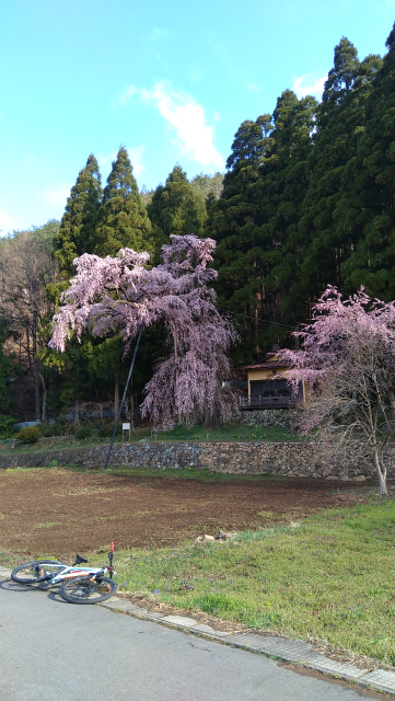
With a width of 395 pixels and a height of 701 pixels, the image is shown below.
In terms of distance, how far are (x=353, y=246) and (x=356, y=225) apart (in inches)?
61.7

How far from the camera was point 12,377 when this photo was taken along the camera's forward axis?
1374 inches

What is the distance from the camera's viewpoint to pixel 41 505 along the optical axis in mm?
12195

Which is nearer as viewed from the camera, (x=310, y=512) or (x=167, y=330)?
(x=310, y=512)

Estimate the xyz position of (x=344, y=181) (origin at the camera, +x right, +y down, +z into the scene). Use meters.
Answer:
(5.97, -6.88, 19.61)

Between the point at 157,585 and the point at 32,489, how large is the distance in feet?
40.1

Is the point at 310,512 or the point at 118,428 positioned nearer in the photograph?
the point at 310,512

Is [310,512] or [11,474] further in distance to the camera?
[11,474]

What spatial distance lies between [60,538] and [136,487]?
7.16 m

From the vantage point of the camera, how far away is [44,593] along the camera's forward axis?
16.7ft

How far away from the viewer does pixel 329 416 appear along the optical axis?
13.1m

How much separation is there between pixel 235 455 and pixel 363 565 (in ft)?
42.1

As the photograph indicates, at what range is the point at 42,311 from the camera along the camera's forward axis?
33969mm

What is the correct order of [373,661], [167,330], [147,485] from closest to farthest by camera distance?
[373,661] < [147,485] < [167,330]

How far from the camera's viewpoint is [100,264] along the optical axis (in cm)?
1970

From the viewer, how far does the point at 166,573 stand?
553 centimetres

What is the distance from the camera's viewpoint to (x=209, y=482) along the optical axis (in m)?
16.1

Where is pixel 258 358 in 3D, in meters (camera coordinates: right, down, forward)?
(3.22, 0.43, 25.36)

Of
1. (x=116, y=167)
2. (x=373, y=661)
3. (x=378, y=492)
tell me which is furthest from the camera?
(x=116, y=167)

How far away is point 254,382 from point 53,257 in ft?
58.9

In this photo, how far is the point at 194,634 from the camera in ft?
12.3

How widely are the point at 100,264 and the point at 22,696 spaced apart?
17.9 metres

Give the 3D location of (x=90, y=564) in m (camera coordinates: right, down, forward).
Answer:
(-1.31, 2.62, 5.90)
